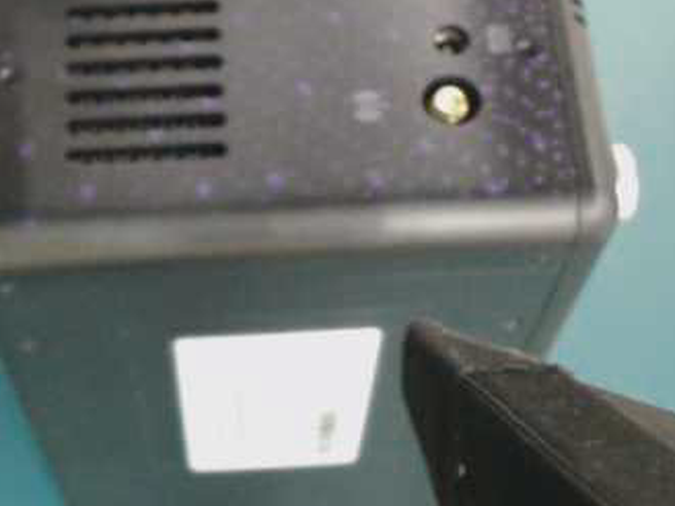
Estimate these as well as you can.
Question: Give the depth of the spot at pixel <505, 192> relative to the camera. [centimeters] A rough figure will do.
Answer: 24 centimeters

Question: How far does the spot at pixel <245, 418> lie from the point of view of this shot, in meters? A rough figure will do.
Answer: 0.31 meters

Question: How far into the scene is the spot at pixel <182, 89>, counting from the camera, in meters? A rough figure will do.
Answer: 0.25 meters

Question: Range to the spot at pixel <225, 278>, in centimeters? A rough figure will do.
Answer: 25 centimeters

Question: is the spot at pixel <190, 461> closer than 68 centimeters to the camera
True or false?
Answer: true

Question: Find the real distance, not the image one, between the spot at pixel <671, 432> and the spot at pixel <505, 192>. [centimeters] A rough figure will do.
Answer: 13 centimeters

